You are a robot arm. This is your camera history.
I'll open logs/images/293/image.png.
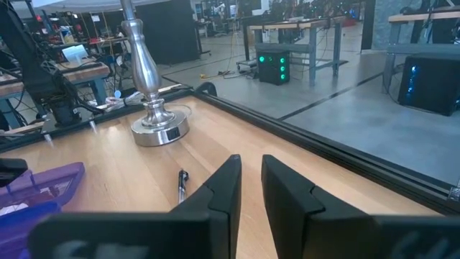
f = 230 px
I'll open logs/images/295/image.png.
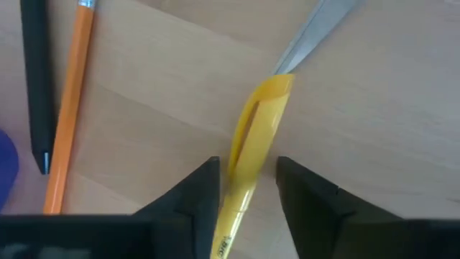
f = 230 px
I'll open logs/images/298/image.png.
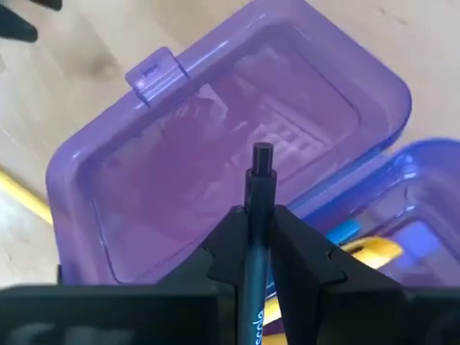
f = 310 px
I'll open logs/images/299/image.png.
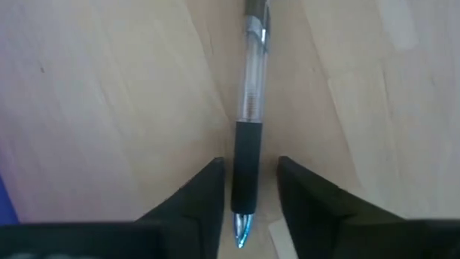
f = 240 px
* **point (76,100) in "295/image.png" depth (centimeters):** 11
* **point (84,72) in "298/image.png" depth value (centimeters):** 27
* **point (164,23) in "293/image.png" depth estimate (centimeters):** 363
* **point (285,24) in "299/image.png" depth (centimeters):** 9
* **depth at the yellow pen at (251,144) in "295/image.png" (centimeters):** 10
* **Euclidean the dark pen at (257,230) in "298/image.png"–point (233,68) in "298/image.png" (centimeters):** 15
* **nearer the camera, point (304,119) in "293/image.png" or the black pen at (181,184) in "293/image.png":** black pen at (181,184) in "293/image.png"
